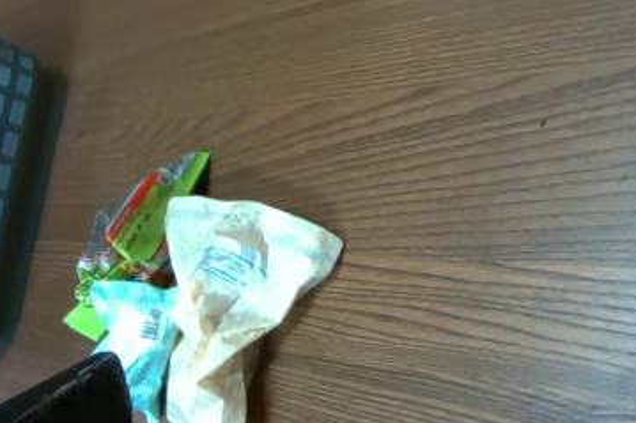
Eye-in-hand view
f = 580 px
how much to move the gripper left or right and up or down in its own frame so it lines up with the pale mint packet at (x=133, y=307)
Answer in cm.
20.4cm to the left, 19.8cm down.
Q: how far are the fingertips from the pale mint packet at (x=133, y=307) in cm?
39.7cm.
